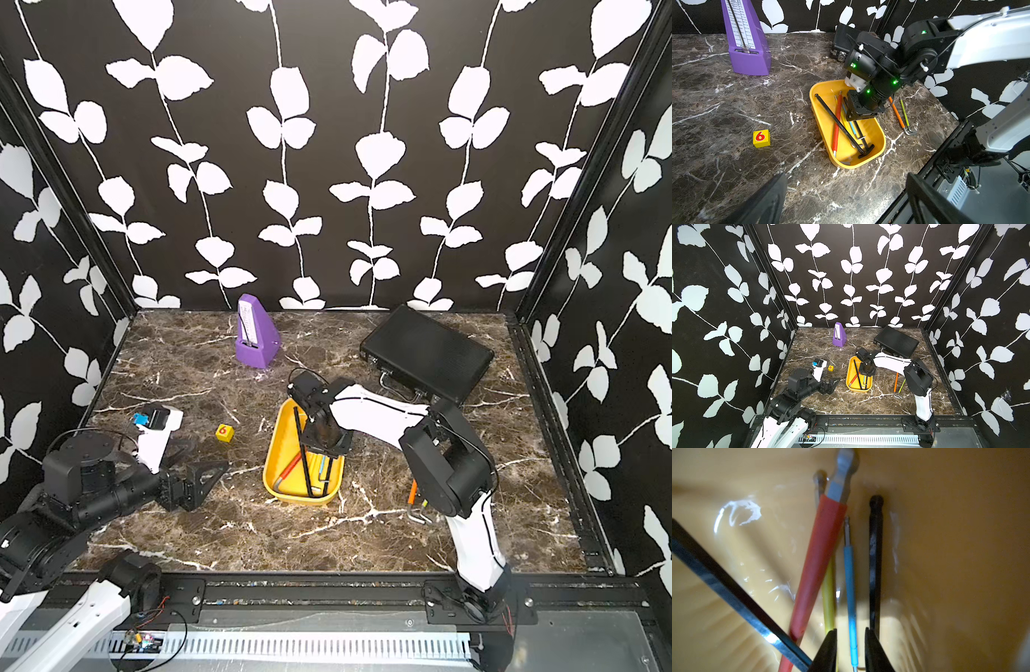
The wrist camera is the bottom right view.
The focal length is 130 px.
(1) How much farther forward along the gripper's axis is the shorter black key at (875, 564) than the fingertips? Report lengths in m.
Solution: 0.010 meters
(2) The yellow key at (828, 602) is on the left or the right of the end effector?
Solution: left
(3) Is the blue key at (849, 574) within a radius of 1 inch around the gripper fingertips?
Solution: no
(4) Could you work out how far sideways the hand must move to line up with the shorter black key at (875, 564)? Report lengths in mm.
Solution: right by 17 millimeters
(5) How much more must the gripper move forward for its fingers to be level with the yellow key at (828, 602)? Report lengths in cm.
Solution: 0.6 centimeters
